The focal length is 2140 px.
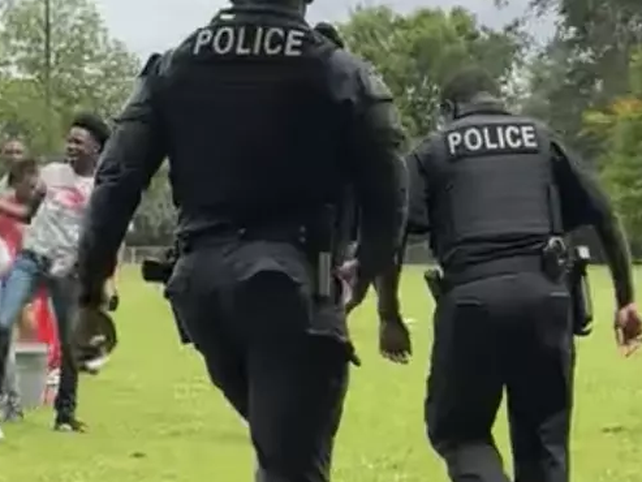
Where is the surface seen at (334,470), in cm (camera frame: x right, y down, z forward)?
(6, 110, 1025)

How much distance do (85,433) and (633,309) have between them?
5.39 meters

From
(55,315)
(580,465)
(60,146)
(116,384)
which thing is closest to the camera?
(60,146)

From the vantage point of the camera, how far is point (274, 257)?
5.07 m

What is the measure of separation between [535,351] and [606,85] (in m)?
62.6

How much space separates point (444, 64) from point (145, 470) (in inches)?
2697

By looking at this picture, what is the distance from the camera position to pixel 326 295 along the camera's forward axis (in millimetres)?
5132

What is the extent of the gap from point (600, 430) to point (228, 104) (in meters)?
8.04

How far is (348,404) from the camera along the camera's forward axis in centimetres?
1441

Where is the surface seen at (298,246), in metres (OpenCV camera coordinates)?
(-0.05, 0.01, 5.11)

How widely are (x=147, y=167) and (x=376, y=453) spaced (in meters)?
6.22

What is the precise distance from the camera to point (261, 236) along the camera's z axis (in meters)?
5.10

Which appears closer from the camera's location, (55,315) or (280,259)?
(280,259)

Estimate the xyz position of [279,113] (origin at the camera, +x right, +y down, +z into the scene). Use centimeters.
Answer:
(-10, -30, 502)

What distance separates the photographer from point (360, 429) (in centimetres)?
1267

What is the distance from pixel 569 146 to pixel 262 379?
235cm

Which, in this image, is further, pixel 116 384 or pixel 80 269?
pixel 116 384

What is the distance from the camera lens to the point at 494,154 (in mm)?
6821

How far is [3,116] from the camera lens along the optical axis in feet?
11.0

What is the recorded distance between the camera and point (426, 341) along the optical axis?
2203 centimetres

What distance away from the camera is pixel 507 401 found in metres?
6.98

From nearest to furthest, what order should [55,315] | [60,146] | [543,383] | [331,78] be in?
[331,78] → [543,383] → [60,146] → [55,315]

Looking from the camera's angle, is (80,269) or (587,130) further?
(587,130)
